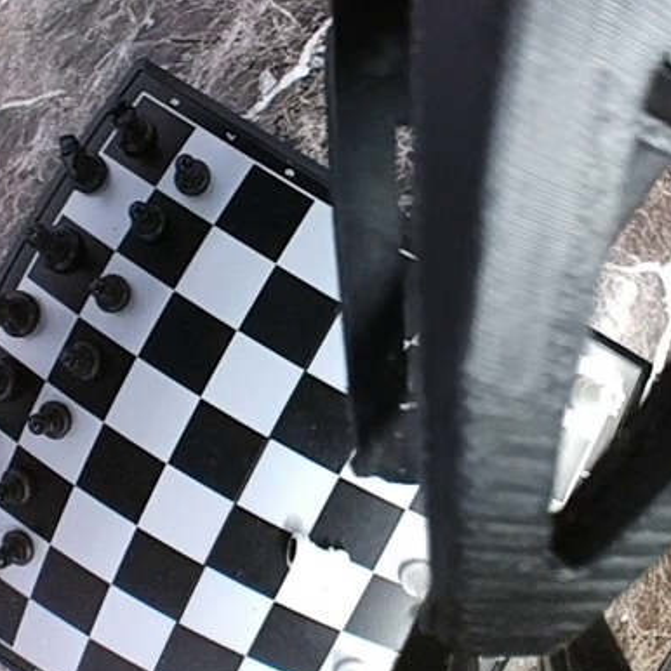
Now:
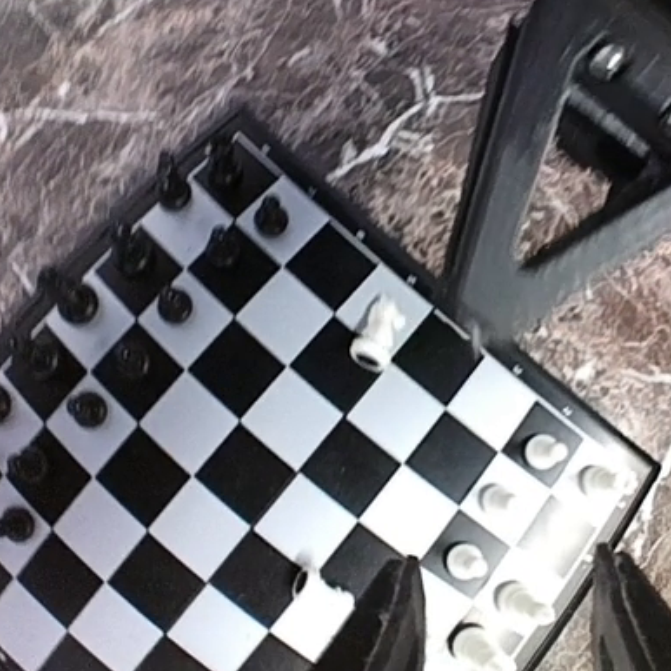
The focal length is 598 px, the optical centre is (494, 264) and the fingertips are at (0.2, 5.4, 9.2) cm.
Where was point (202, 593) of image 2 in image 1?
[202, 576]
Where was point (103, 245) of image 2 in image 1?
[28, 249]
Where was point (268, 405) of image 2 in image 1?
[226, 375]
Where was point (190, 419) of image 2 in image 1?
[152, 407]
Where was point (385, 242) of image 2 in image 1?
[318, 173]
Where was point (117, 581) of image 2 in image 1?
[121, 581]
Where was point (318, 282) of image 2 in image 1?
[254, 233]
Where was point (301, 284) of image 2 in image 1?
[237, 239]
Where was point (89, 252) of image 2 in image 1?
[18, 259]
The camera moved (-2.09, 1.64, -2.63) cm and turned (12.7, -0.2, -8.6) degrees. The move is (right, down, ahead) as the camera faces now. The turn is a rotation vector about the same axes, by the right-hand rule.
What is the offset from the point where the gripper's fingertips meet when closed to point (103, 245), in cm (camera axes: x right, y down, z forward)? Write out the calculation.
Same point in image 1: (28, 249)
Lens distortion: too large to triangulate
Estimated depth ≈ 22.8 cm
Right of the camera ≈ -17.5 cm
Down from the camera ≈ -0.8 cm
Offset = (right, down, depth) - fingertips = (-17.5, -0.8, 22.8) - (0.2, 5.4, 9.2) = (-17.7, -6.2, 13.6) cm
Would closing now pinch that exact spot? no
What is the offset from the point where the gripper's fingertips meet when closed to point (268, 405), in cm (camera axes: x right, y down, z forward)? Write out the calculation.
Same point in image 1: (226, 375)
Lens distortion: too large to triangulate
Estimated depth ≈ 23.4 cm
Right of the camera ≈ -9.5 cm
Down from the camera ≈ 5.9 cm
Offset = (right, down, depth) - fingertips = (-9.5, 5.9, 23.4) - (0.2, 5.4, 9.2) = (-9.7, 0.5, 14.2) cm
Would closing now pinch that exact spot? no
